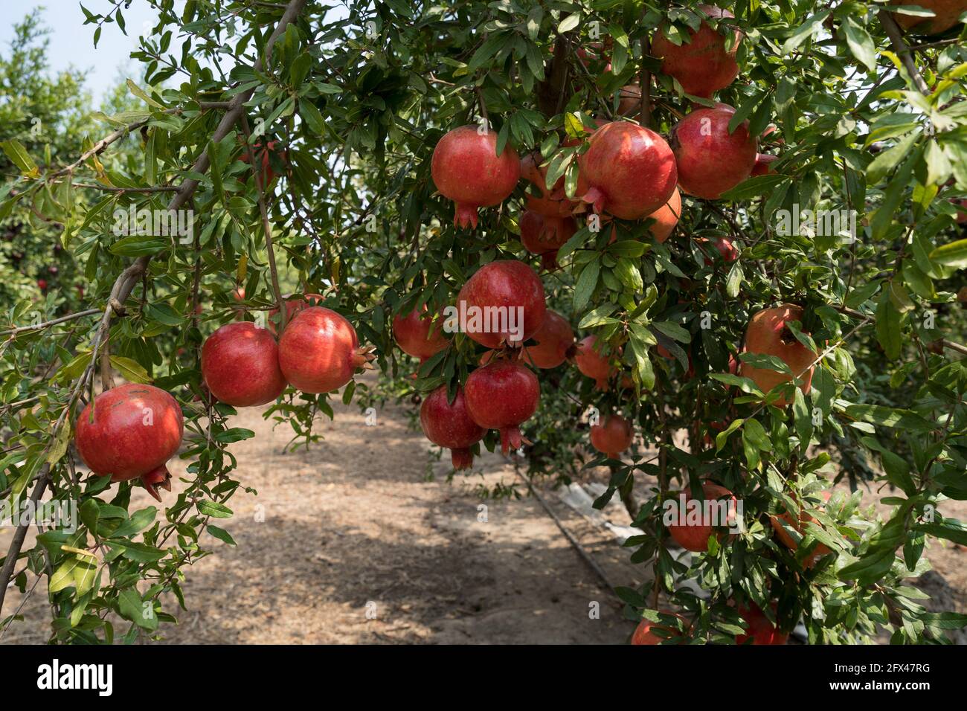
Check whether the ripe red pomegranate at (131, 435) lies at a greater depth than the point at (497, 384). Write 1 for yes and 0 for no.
0
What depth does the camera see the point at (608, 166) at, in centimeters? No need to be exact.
83 centimeters
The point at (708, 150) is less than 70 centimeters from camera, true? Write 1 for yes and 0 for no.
0
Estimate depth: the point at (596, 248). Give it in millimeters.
877 millimeters
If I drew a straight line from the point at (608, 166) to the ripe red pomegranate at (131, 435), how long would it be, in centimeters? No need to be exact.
48 centimeters
